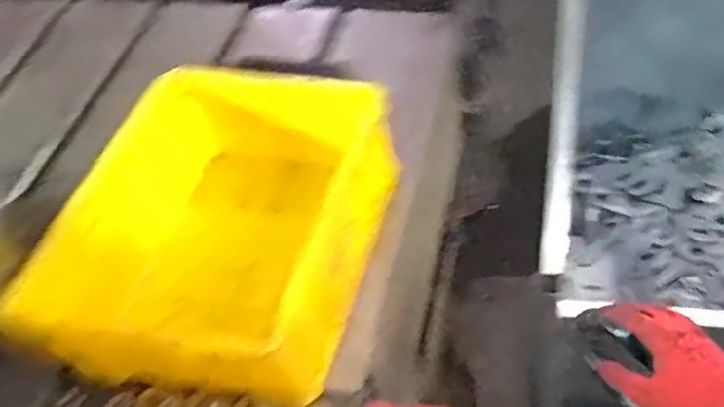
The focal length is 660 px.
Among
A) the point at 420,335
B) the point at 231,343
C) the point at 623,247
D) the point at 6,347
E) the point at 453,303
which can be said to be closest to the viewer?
the point at 231,343

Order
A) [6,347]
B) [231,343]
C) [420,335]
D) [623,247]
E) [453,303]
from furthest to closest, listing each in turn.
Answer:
[453,303]
[623,247]
[420,335]
[6,347]
[231,343]

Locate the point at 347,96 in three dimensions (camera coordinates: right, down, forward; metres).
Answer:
(-0.012, -0.125, 0.811)

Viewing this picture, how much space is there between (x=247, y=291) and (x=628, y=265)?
1.178 m

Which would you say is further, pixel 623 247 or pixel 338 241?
pixel 623 247

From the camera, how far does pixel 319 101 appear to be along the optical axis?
82.0cm

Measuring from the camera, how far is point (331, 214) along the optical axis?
710mm

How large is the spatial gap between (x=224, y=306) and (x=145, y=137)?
0.231 meters

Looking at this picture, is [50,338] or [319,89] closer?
[50,338]

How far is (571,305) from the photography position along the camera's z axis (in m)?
0.960

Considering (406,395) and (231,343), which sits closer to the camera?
(231,343)

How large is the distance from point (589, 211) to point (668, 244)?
281mm

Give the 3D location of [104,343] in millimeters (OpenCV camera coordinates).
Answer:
(-246, 141, 730)

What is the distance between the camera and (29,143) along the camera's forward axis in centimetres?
103.4

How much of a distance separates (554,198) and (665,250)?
709 millimetres

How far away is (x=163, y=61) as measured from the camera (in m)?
1.224

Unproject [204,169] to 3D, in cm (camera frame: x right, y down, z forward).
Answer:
(-18.8, -4.0, 90.2)

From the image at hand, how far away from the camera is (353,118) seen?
816mm

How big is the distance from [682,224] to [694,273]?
16.1 cm

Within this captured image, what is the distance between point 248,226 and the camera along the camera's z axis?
0.856 metres

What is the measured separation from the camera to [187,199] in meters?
0.877

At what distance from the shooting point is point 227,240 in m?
0.843

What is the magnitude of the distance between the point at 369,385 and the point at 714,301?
1.186 metres
